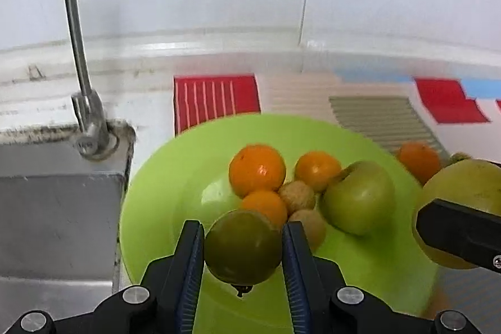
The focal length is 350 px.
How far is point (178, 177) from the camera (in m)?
0.250
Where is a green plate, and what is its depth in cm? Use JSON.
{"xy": [182, 183], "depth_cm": 24.7}
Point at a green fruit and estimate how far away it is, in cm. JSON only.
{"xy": [360, 198], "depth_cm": 20.6}
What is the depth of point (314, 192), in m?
0.240
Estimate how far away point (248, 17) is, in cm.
35.8
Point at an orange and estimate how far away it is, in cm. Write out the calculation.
Position in the image: (257, 168)
Opposite edges: (228, 174), (284, 164)
Size in the image = √((284 − 228)² + (174 − 164)²) = 57 px
True size ≈ 3.9 cm
Distance from the camera = focal length × true size ÷ size in the image = 350 × 3.9 ÷ 57 = 23.9 cm
